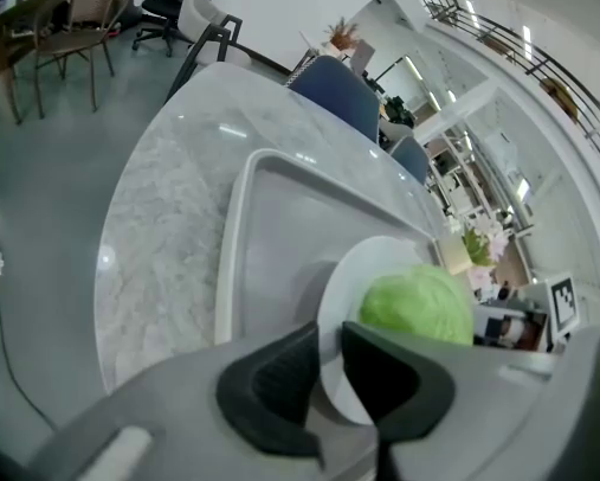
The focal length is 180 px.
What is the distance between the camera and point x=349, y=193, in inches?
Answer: I'd estimate 7.6in.
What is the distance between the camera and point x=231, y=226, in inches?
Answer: I'd estimate 4.1in.
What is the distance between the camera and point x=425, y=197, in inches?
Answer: I'd estimate 24.8in.
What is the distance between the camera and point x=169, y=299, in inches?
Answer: I'd estimate 3.7in.
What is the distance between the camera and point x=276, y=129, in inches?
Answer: I'd estimate 8.3in.
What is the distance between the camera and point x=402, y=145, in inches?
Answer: I'd estimate 24.0in.
